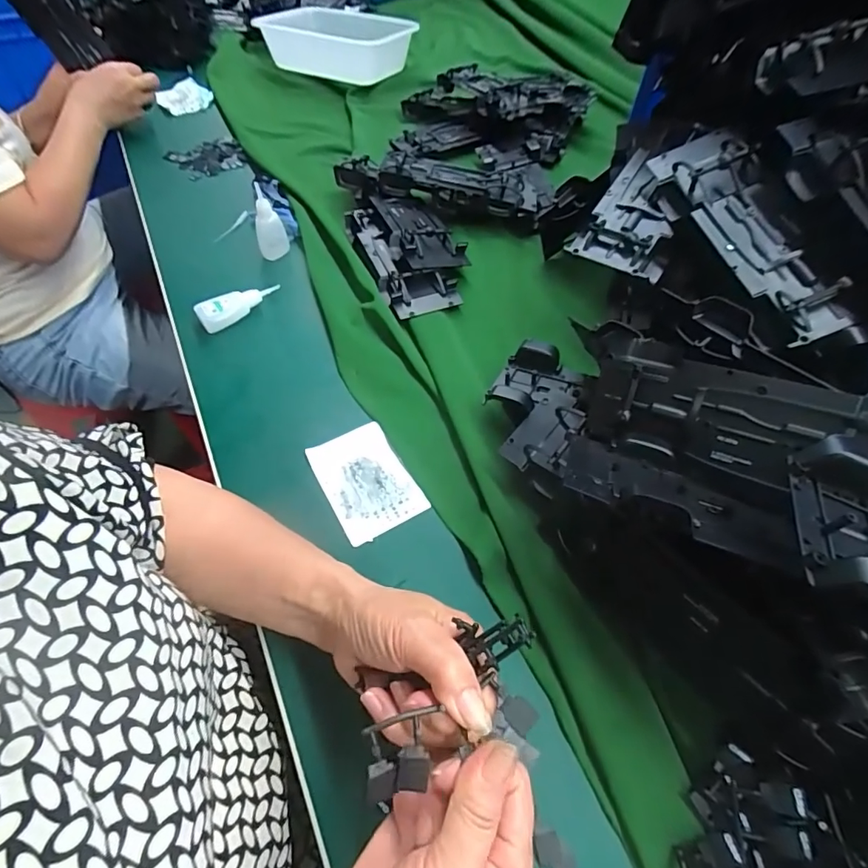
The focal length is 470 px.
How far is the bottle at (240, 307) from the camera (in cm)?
49.5
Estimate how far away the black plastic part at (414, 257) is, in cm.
54.1
